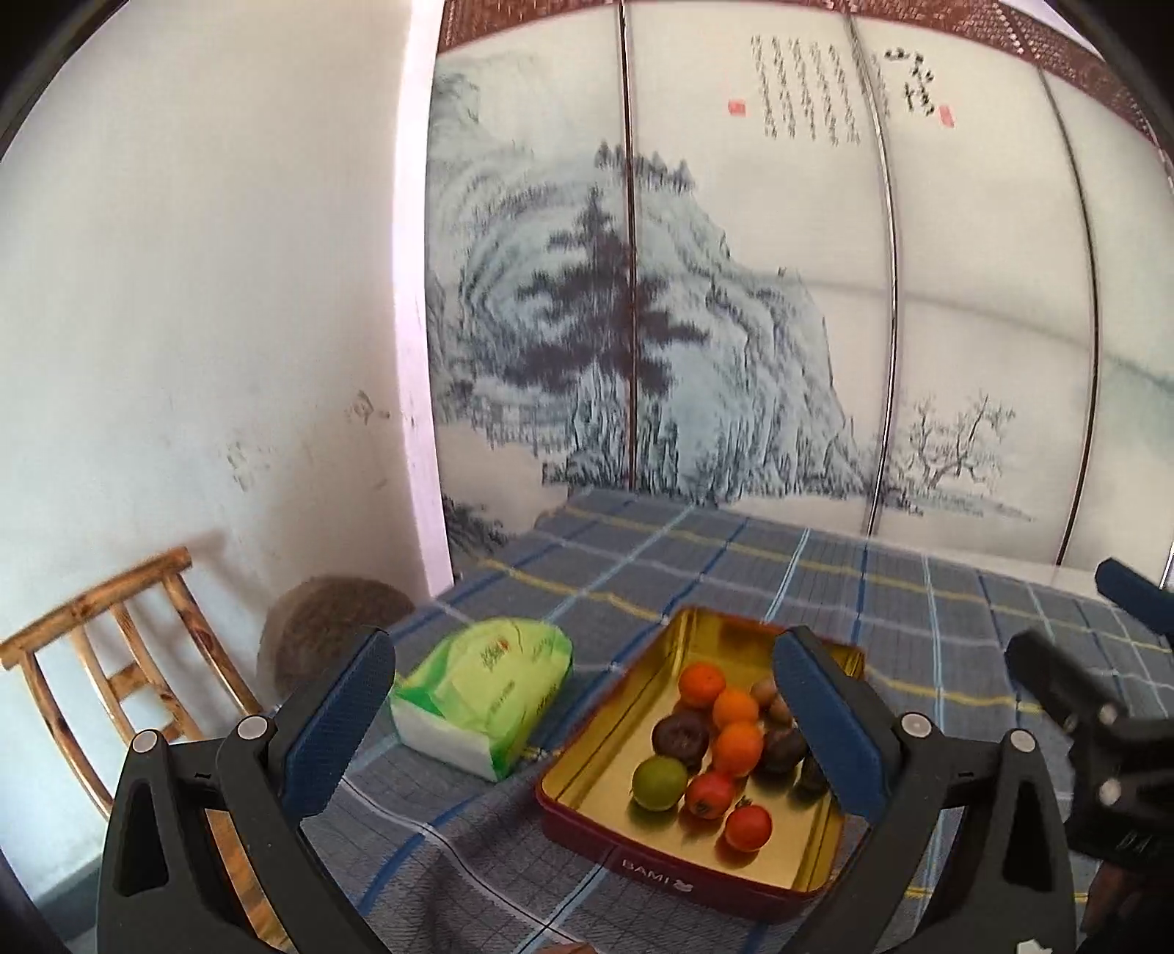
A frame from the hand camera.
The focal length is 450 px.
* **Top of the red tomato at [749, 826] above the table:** 1.1 inches
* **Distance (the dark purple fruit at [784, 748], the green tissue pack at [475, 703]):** 8.4 inches
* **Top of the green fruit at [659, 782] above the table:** 1.3 inches
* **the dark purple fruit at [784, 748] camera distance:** 10.1 inches
